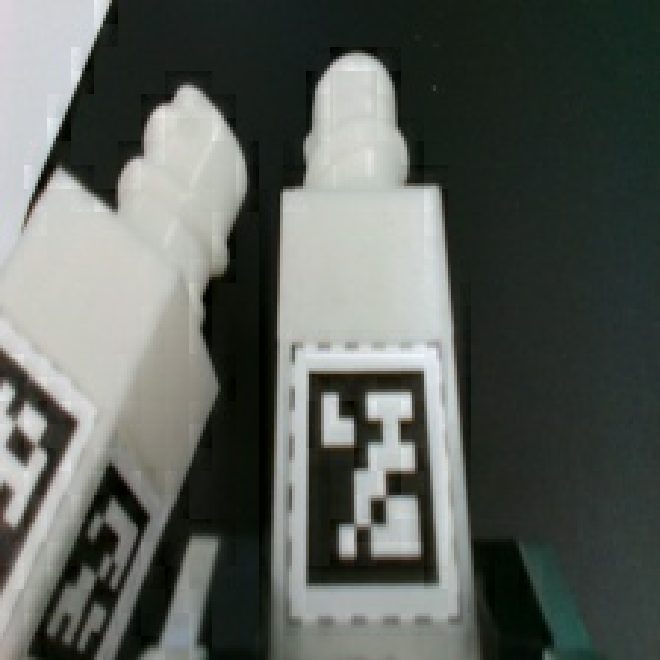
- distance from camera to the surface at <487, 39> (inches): 5.4
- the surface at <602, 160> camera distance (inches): 5.0
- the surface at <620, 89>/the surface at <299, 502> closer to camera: surface at <299, 502>
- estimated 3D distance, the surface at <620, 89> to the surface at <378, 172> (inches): 3.6
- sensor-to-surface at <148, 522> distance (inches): 3.3
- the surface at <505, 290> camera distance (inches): 4.5
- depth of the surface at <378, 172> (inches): 3.4
